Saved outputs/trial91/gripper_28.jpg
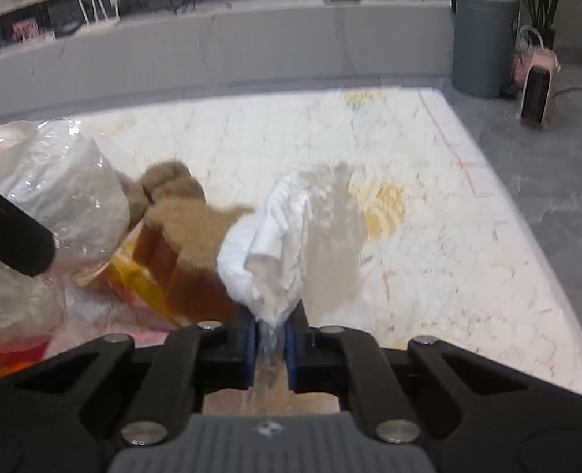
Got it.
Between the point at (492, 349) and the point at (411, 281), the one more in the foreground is the point at (492, 349).
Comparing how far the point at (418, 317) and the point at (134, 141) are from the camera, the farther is the point at (134, 141).
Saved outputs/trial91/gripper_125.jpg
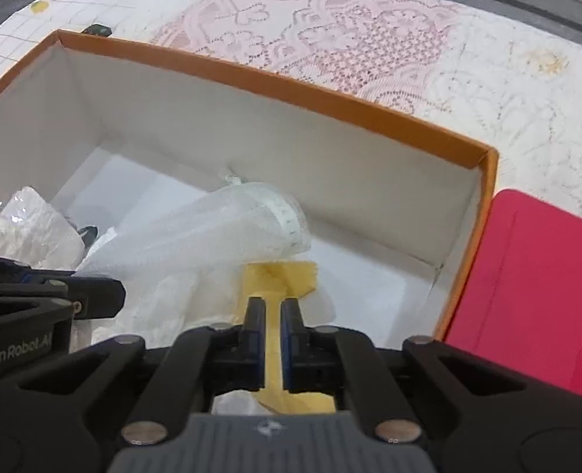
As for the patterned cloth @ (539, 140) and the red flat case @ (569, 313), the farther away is the patterned cloth.
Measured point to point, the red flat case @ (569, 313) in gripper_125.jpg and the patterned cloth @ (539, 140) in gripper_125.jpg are 235 mm apart.
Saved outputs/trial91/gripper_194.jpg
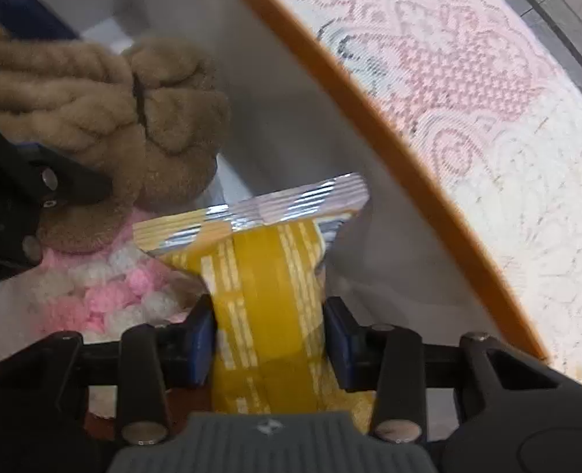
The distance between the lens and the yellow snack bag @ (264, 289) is 119 mm.
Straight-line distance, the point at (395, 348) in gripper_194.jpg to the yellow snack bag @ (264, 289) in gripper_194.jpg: 44 mm.
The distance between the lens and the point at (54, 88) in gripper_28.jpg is 1609 mm.
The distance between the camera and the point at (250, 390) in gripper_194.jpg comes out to 115 mm.
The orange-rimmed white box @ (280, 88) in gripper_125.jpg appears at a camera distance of 202 mm.
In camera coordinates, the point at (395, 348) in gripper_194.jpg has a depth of 87 mm.
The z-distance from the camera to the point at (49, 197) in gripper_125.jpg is 311 mm.
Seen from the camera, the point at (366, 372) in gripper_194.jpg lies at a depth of 93 mm.
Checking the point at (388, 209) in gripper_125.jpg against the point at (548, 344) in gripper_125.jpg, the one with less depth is the point at (548, 344) in gripper_125.jpg.
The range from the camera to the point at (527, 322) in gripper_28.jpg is 248 mm.
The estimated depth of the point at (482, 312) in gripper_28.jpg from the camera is 259 mm.
